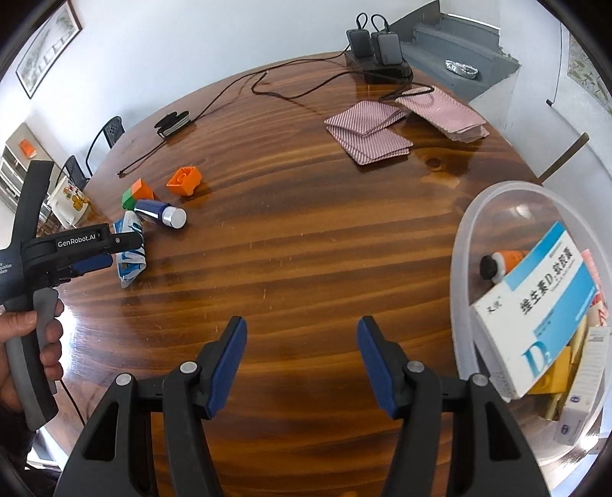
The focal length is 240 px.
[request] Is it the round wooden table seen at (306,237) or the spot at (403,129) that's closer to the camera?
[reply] Between the spot at (403,129) and the round wooden table seen at (306,237), the nearer to the camera turns out to be the round wooden table seen at (306,237).
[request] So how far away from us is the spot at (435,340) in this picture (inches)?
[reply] The spot at (435,340) appears at a camera distance of 5 inches.
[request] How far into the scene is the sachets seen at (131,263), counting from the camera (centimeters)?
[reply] In this image, the depth of the sachets seen at (131,263) is roughly 20 centimeters.
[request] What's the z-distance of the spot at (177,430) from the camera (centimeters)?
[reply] The spot at (177,430) has a depth from the camera of 5 centimeters.
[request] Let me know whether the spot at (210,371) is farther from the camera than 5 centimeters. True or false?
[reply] true
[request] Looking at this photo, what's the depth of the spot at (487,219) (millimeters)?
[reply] The range from the camera to the spot at (487,219) is 133 millimeters.
